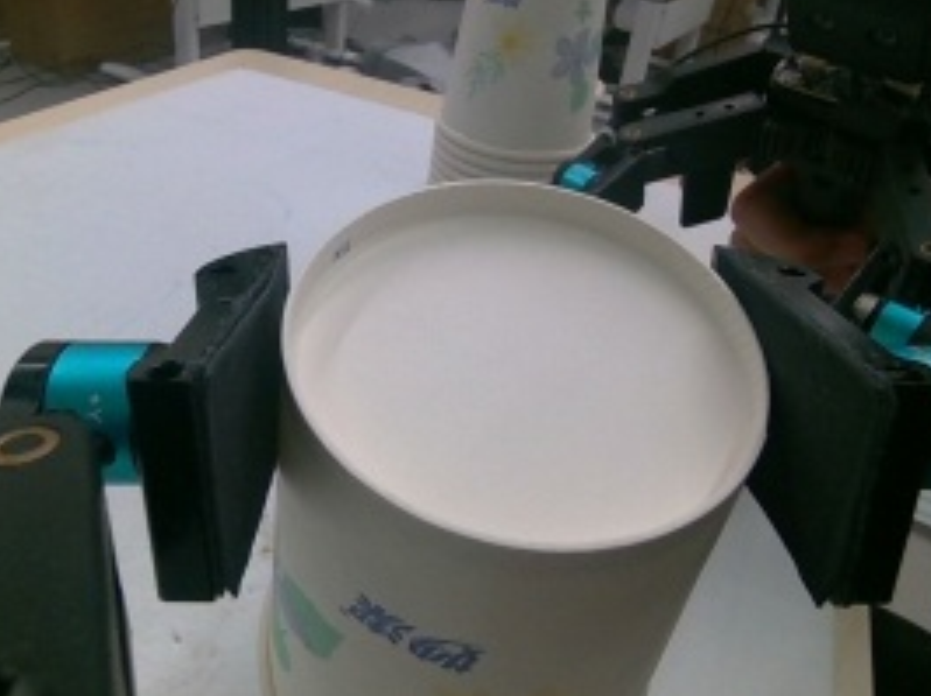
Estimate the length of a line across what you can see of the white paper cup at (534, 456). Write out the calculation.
Actual size ≈ 4.7 cm
Edge pixels: (284, 439), (748, 471)
Size in pixels = sqrt((748 - 284)^2 + (471 - 439)^2) = 465 px
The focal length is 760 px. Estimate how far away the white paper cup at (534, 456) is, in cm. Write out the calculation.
Depth = focal length * actual size / size in pixels = 760 * 4.7 / 465 = 7.7 cm
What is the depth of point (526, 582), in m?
0.070
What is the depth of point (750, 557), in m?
0.269
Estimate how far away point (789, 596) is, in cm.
25.8
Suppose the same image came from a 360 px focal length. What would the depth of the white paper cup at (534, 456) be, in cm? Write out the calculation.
Depth = focal length * actual size / size in pixels = 360 * 4.7 / 465 = 3.6 cm
